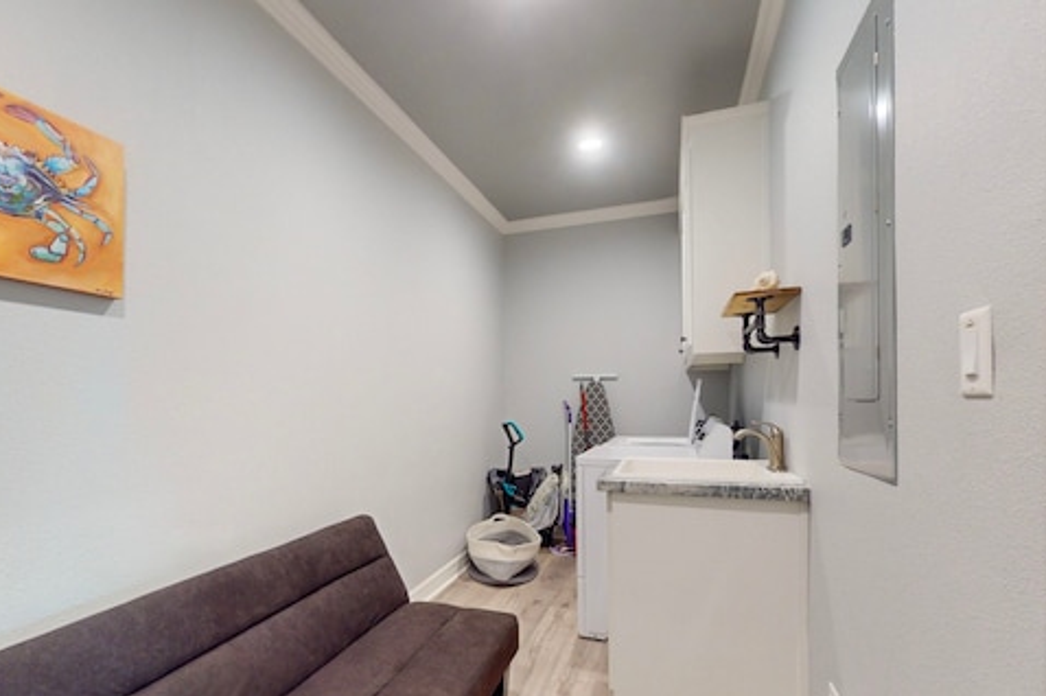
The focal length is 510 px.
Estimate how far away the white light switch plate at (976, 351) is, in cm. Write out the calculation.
Endpoints: (975, 307), (977, 398)
Physical size ≈ 12.4 cm
Size in the image = √((977 − 975)² + (398 − 307)²) = 91 px
Distance = focal length × physical size ÷ size in the image = 510 × 12.4 ÷ 91 = 69.5 cm
